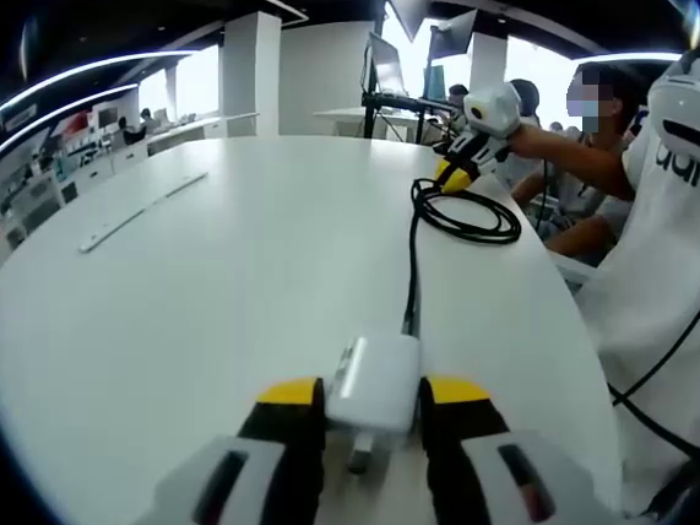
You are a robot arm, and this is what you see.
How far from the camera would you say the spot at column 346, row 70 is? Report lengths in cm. Looks like 376.5 centimetres.
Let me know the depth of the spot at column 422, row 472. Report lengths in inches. 3.4 inches or so.
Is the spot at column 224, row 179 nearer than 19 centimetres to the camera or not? no
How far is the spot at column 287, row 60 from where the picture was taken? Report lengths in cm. Looks like 381.0 centimetres.
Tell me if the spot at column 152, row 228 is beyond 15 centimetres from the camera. yes
